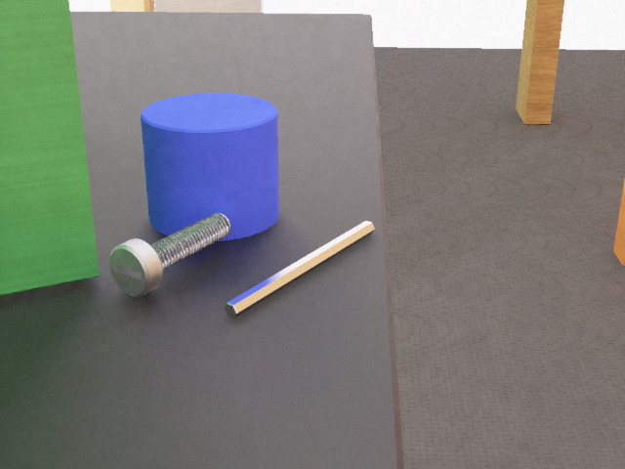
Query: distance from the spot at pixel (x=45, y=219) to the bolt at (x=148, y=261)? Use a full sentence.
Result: The 3D distance between the spot at pixel (x=45, y=219) and the bolt at (x=148, y=261) comes to 3.7 cm.
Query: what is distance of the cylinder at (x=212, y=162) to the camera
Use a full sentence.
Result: The image puts the cylinder at (x=212, y=162) at a depth of 32.4 cm.
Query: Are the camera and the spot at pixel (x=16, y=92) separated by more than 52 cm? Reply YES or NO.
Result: NO
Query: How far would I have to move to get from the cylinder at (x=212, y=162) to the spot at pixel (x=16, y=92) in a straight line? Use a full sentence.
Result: A straight line from the cylinder at (x=212, y=162) to the spot at pixel (x=16, y=92) would be 7.9 cm long.
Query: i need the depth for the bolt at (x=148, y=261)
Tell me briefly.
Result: The bolt at (x=148, y=261) is at a depth of 28.9 cm.
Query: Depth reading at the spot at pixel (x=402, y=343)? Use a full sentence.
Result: The distance between the lens and the spot at pixel (x=402, y=343) is 185.0 cm.
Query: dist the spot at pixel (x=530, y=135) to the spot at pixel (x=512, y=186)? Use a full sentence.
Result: distance from the spot at pixel (x=530, y=135) to the spot at pixel (x=512, y=186) is roughly 55.4 cm
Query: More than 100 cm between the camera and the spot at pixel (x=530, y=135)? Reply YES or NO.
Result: YES
